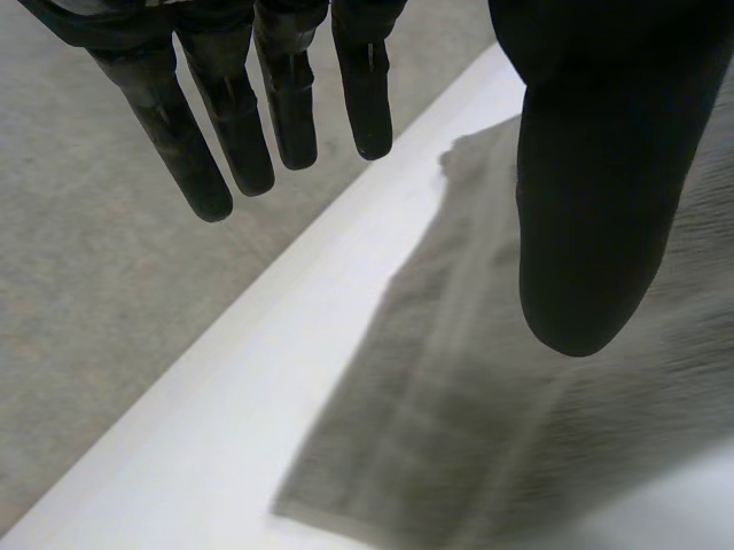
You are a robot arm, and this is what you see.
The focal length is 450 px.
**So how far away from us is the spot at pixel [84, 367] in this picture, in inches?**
24.0 in

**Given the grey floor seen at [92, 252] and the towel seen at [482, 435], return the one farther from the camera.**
the grey floor

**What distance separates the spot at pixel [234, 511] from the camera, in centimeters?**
30.1 cm

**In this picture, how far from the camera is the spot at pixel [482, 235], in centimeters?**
36.2 cm

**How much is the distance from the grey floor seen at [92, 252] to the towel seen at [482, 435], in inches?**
23.0 in

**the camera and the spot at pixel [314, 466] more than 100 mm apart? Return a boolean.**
true

